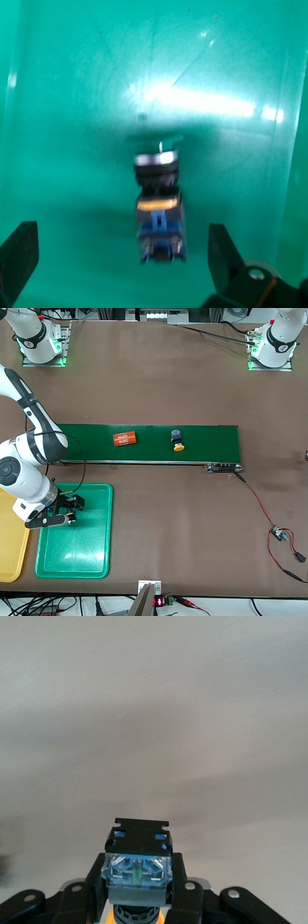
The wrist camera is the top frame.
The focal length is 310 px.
Should the end effector go left or right so it's aligned with the green-capped button located at [160, 203]?

Right.

How much further along its pointing direction must the tool tip go to reach the level of the green-capped button located at [160, 203]? Roughly is fine.

About 2 centimeters.

